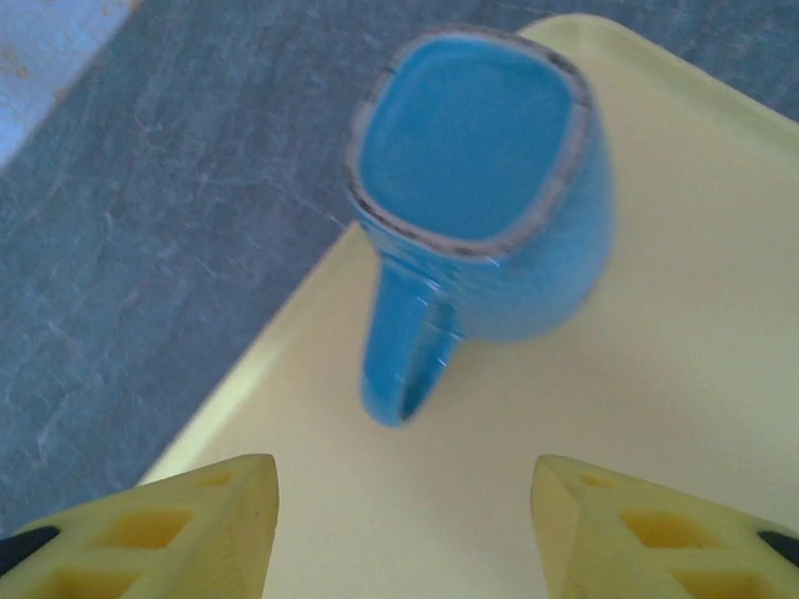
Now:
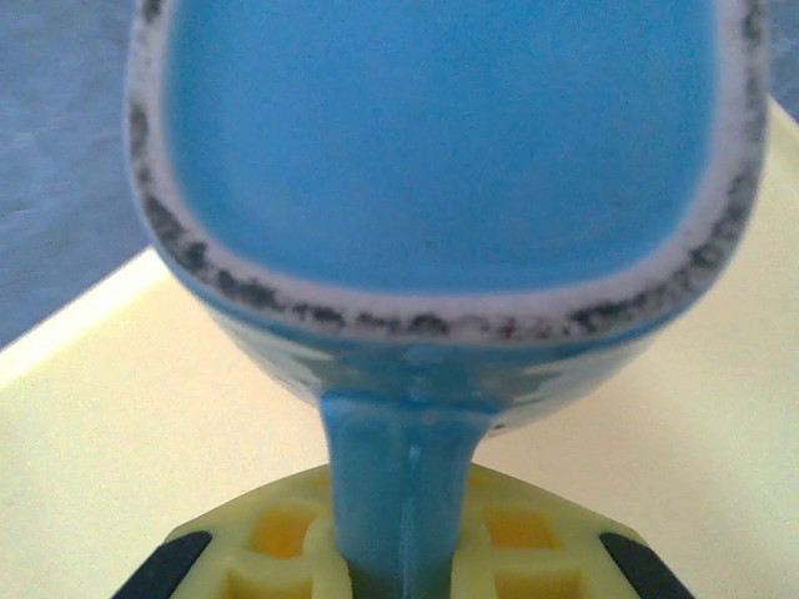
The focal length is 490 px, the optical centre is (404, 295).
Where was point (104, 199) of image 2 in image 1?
[144, 362]
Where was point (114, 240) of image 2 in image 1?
[165, 400]
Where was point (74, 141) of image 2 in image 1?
[101, 315]
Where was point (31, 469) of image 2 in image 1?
out of view
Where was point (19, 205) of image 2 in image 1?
[67, 390]
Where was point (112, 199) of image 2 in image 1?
[152, 360]
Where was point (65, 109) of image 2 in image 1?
[84, 287]
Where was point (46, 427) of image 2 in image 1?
out of view
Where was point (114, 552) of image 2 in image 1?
out of view
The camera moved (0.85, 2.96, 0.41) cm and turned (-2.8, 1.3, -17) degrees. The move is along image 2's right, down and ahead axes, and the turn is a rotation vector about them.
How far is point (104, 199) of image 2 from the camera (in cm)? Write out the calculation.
Match in image 1: (144, 362)
Lens distortion: small
Without the rotation = (144, 362) rotated by (2.8, -1.3, 17) degrees = (125, 258)
Shift in y = 258 - 199 = 59 px
Pixels from centre = 258 - 295 = -37 px
Depth = (focal length * move down - pixels from centre * move ahead) / shift = (490 * 2.96 - (-37) * 0.41) / 59 = (1450.4 - (-15.17)) / 59 = 1465.57 / 59 = 24.8 cm
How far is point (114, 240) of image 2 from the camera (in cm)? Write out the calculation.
Match in image 1: (165, 400)
Lens distortion: small
Without the rotation = (165, 400) rotated by (2.8, -1.3, 17) degrees = (136, 300)
Shift in y = 300 - 240 = 60 px
Pixels from centre = 300 - 295 = 5 px
Depth = (focal length * move down - pixels from centre * move ahead) / shift = (490 * 2.96 - 5 * 0.41) / 60 = (1450.4 - 2.05) / 60 = 1448.35 / 60 = 24.1 cm
